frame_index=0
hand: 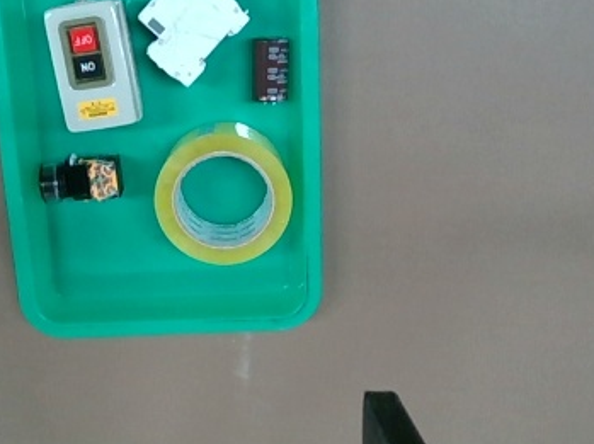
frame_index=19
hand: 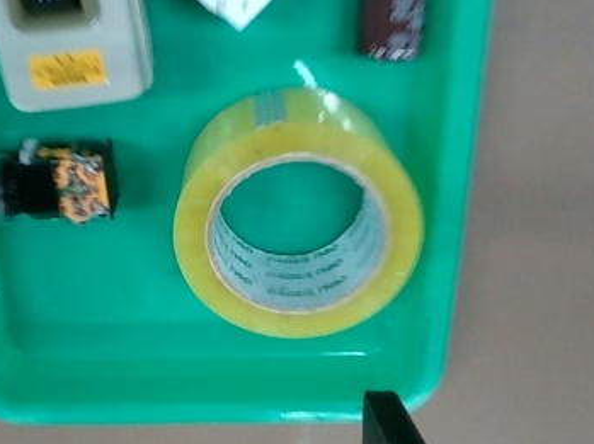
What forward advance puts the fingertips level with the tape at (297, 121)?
The tape at (297, 121): 11.4 centimetres.
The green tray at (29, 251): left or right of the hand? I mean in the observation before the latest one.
Looks like left.
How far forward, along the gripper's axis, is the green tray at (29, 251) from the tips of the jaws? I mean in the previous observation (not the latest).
Approx. 39.8 centimetres.
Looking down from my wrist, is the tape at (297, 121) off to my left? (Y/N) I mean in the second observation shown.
N
